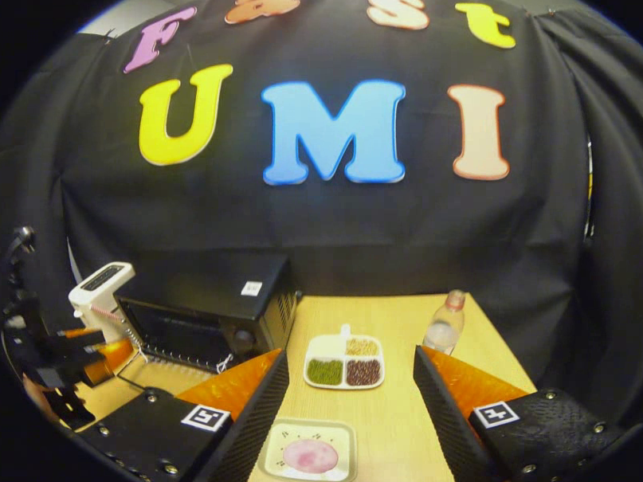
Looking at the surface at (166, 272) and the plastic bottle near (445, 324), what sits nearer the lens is the plastic bottle near (445, 324).
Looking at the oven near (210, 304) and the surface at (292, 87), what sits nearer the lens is the oven near (210, 304).
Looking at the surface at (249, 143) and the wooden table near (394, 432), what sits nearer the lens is the wooden table near (394, 432).
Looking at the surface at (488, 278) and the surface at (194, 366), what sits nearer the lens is the surface at (194, 366).
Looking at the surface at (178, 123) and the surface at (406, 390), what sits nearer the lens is the surface at (406, 390).
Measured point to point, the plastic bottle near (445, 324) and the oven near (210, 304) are 14.9 inches apart.
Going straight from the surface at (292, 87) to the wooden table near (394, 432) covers 32.2 inches.
